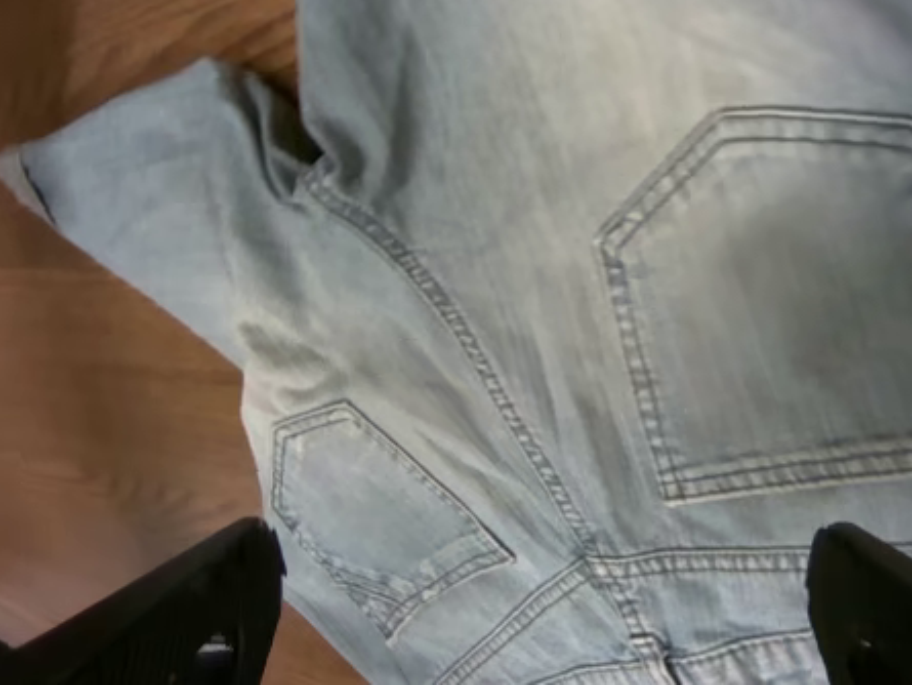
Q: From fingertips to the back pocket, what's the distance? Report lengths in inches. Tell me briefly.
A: About 6.5 inches straight-line.
